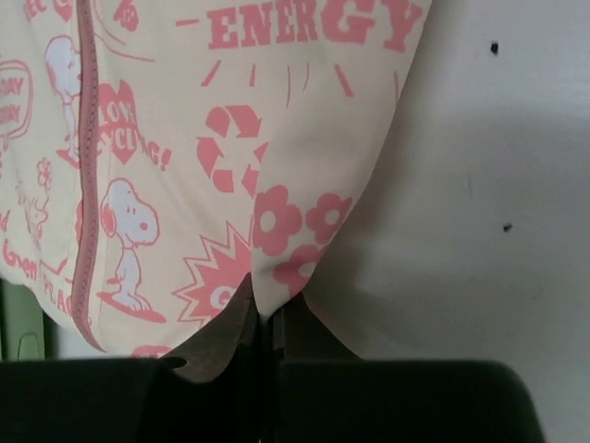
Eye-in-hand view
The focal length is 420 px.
Is the separation between the spot at pixel 70,344 and the camera under 0.4 m? -> Yes
Checking: how far is the spot at pixel 380,11 from my camera right now? In metres, please. -> 0.101 m
Is the spot at pixel 23,308 in excess of 0.18 m from the lens? -> Yes
Which of the two, the spot at pixel 483,329 or the spot at pixel 345,229, is further from the camera? -> The spot at pixel 345,229
What's the camera depth reading for the spot at pixel 415,100? In metres, please. -> 0.114 m
What's the camera's distance to the spot at pixel 583,132? In metres, please. -> 0.092 m
